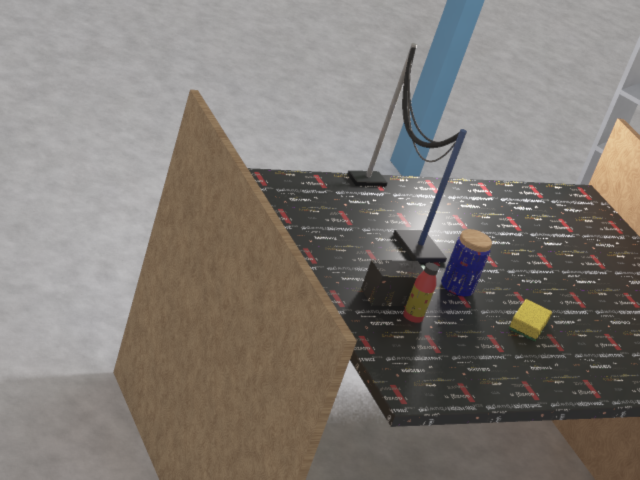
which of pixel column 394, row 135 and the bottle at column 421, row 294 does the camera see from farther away Pixel column 394, row 135.
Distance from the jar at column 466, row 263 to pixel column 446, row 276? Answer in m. 0.07 m.
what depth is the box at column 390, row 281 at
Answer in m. 3.25 m.
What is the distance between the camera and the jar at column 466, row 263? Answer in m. 3.36 m.
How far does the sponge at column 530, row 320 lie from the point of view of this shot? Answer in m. 3.35 m.
